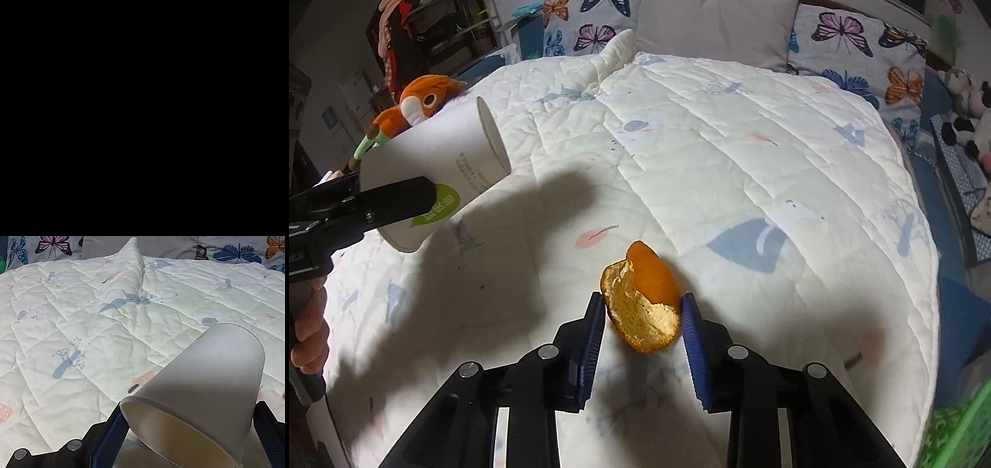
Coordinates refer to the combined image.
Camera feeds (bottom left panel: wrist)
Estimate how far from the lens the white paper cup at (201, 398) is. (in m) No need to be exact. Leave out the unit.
0.08
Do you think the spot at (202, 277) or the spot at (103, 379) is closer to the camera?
spot at (103, 379)
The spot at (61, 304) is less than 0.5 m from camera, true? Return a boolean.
true
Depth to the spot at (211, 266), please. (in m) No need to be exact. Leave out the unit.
0.39
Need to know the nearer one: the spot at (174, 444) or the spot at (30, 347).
spot at (174, 444)
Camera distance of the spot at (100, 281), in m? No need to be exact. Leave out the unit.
0.34
